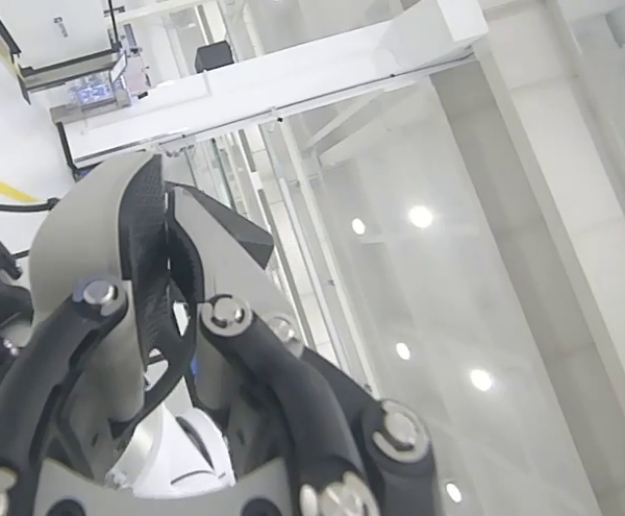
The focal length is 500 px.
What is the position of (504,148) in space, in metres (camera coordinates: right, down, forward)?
(1.122, -0.682, 3.304)

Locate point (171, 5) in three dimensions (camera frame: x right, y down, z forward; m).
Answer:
(-1.291, -2.461, 4.274)

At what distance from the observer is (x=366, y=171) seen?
14.769ft

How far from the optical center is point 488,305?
391.3 cm

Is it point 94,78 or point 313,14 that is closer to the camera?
point 94,78

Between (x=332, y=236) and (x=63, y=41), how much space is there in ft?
11.05

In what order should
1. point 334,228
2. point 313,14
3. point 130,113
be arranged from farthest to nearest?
point 334,228 → point 313,14 → point 130,113

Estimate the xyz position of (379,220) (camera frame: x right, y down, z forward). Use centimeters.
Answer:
(56.2, -34.4, 459.2)

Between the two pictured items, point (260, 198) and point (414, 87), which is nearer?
point (414, 87)

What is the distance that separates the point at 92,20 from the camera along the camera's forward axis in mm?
2935

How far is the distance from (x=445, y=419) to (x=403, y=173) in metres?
2.20

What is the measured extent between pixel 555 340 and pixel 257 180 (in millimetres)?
3019

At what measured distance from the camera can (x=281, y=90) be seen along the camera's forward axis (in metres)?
3.21

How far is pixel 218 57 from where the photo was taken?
3.83 metres

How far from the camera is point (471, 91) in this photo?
10.824ft

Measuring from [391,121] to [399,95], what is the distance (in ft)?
0.81

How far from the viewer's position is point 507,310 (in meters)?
3.78

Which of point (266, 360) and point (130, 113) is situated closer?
point (266, 360)

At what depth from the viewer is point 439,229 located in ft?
13.19

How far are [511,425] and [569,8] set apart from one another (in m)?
2.83

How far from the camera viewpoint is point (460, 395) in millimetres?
4562

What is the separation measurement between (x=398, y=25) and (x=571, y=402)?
252.5 centimetres

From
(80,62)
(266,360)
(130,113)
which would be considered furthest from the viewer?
(80,62)
